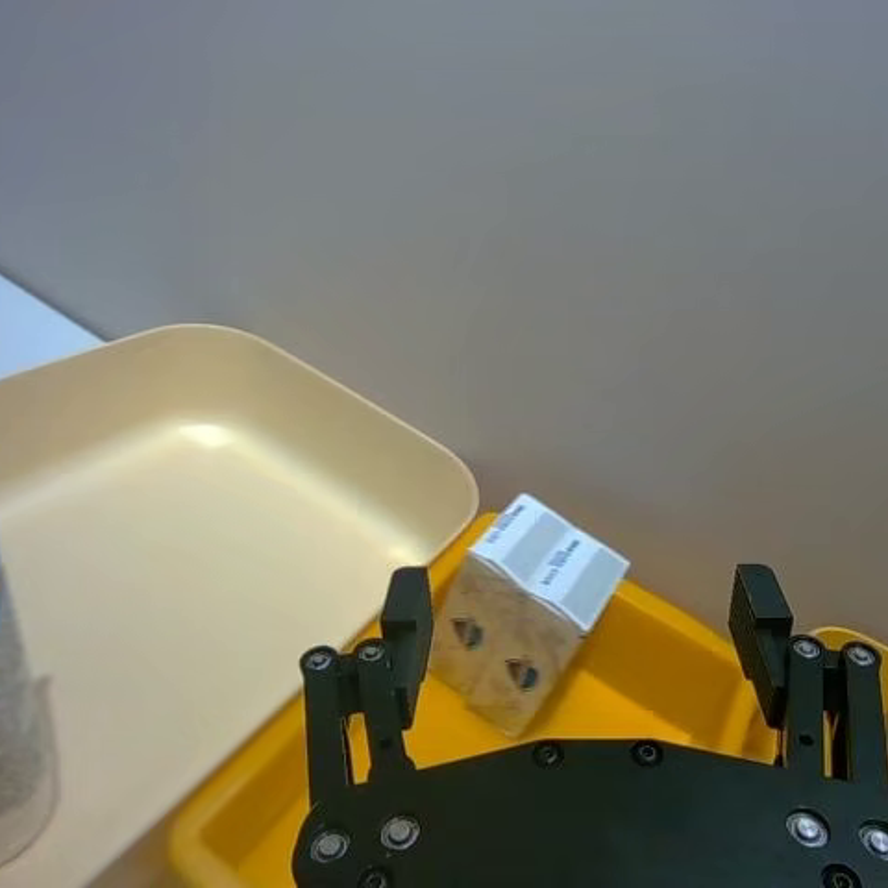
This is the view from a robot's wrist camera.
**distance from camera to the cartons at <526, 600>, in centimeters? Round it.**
Roughly 35 cm from the viewpoint.

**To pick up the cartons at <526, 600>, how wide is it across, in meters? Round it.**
Maybe 0.07 m.

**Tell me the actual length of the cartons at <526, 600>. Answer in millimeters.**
Around 112 mm long.

